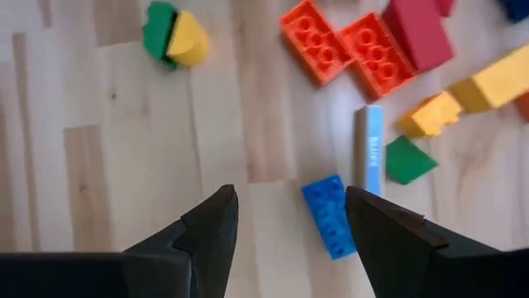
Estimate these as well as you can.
With the photo rotated by two full turns, is the small red block at column 410, row 16 to the left or right of the blue block at column 324, row 194?
right
If this photo were mirrored left to right, would the small red block at column 410, row 16 end up on the left half?
yes
